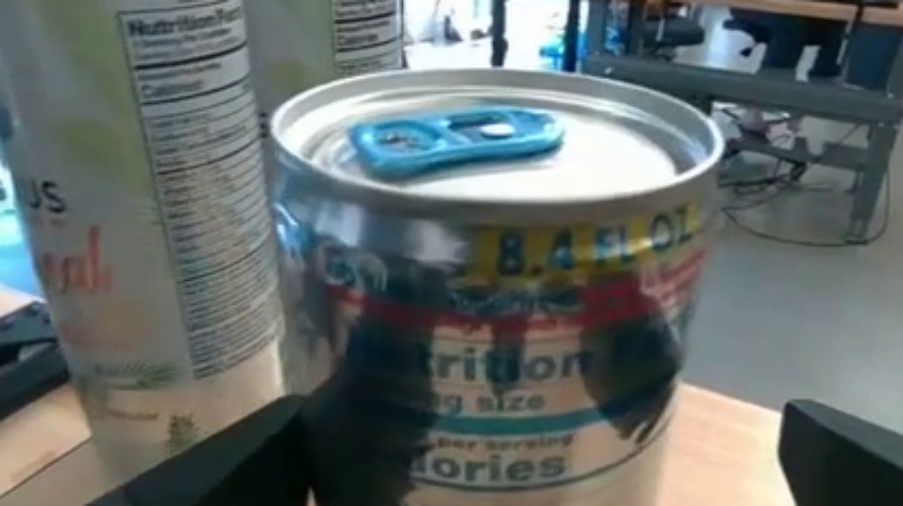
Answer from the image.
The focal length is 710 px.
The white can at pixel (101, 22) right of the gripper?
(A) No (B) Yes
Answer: (A) No
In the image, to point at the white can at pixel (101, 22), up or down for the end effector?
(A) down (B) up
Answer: (B) up
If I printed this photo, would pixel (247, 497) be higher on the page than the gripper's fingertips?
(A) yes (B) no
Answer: (B) no
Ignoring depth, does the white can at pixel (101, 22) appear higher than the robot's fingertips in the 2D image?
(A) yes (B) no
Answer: (A) yes
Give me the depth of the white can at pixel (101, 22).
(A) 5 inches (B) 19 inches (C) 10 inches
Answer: (A) 5 inches
